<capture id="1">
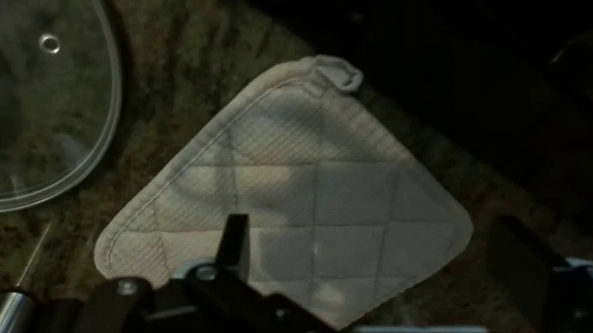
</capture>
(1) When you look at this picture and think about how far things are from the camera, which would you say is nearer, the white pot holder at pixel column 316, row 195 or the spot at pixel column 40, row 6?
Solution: The spot at pixel column 40, row 6.
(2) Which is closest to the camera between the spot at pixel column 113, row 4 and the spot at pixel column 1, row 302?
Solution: The spot at pixel column 113, row 4.
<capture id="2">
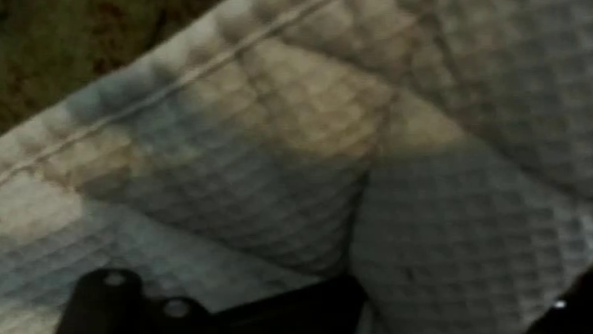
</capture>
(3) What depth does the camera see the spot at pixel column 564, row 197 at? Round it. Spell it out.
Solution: Ten centimetres.
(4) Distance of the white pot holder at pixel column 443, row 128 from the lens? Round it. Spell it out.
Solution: Ten centimetres.
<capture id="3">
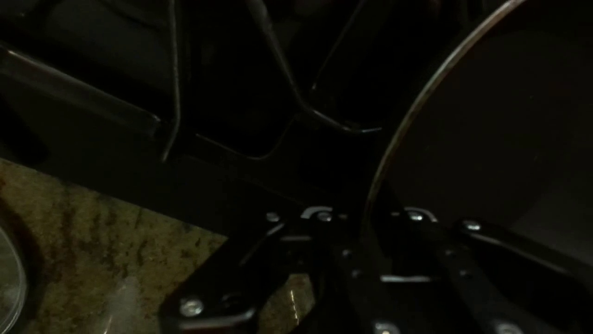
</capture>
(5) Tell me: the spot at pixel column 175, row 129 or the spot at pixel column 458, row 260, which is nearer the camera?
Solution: The spot at pixel column 458, row 260.
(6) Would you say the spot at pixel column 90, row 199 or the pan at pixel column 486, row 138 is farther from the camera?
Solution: The spot at pixel column 90, row 199.
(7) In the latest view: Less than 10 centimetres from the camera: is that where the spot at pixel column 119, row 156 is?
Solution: No.
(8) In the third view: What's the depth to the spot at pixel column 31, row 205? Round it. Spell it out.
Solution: Twenty-three centimetres.
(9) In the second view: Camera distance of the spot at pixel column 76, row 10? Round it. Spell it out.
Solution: Nineteen centimetres.
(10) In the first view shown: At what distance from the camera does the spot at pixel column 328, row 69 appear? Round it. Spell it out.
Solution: Twenty-five centimetres.
